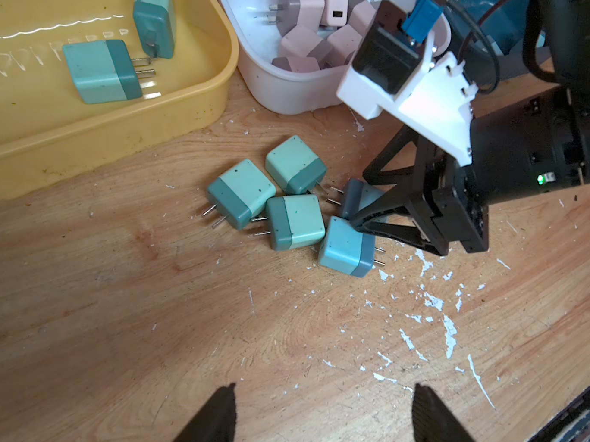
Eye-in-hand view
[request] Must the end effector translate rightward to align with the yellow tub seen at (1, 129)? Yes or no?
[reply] no
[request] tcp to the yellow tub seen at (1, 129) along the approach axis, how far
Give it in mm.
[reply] 177
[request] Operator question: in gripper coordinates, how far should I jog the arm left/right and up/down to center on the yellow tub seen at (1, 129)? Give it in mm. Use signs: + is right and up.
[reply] (-252, 54)
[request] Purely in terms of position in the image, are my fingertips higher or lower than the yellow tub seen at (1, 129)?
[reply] lower
